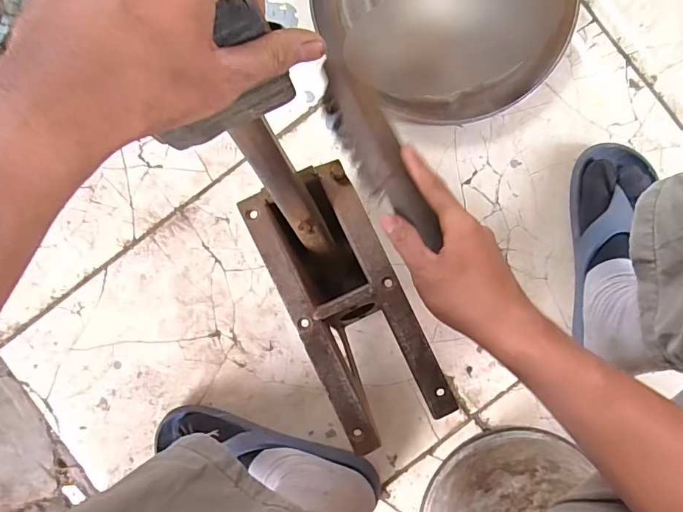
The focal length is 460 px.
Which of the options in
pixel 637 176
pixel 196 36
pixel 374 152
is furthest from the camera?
pixel 637 176

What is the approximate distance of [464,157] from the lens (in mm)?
532

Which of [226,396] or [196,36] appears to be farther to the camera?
[226,396]

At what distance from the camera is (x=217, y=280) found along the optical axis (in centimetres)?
56.6

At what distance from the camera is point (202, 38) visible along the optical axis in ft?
0.680

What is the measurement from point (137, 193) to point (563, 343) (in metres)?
0.496

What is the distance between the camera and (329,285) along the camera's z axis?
18.58 inches

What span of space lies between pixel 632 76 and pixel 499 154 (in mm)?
181

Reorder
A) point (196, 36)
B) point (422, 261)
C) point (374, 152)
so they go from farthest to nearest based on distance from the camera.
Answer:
point (374, 152) > point (422, 261) > point (196, 36)

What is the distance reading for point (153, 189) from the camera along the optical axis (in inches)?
22.52

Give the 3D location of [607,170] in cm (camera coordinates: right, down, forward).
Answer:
(28.7, -9.3, 47.9)

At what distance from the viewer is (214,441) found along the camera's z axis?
15.55 inches

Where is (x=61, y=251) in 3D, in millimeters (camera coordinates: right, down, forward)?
(-325, -5, 575)

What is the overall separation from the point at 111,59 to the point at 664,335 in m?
0.410

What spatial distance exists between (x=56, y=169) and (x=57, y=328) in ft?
1.605

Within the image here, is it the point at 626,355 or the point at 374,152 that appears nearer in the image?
the point at 374,152

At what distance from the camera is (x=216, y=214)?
56.8cm

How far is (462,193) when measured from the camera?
1.751 ft

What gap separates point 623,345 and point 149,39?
44.0 centimetres

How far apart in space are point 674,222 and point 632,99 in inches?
9.77

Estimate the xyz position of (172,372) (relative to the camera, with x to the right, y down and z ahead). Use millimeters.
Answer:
(-198, 138, 569)

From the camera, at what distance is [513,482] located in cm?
44.2

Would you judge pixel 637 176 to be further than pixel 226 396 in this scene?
No
